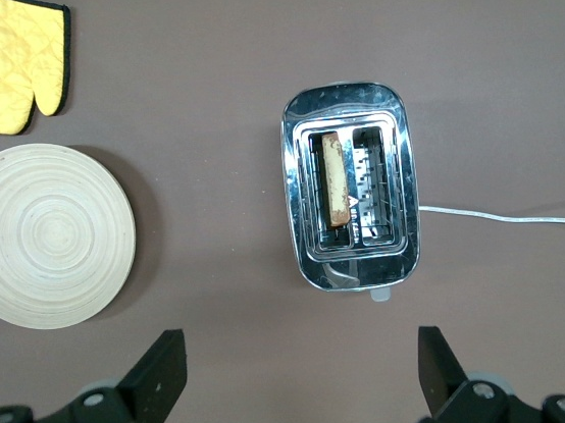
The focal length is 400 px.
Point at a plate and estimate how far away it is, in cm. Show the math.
Pixel: (66, 217)
Edges: (67, 148), (67, 325)
Size in the image = 325 - 148 = 177 px
Actual size ≈ 29.1 cm
Depth = focal length · actual size / size in the image = 400 · 29.1 / 177 = 65.8 cm
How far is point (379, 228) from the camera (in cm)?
52.9
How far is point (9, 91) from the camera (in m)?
0.65
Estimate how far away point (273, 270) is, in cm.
65.8
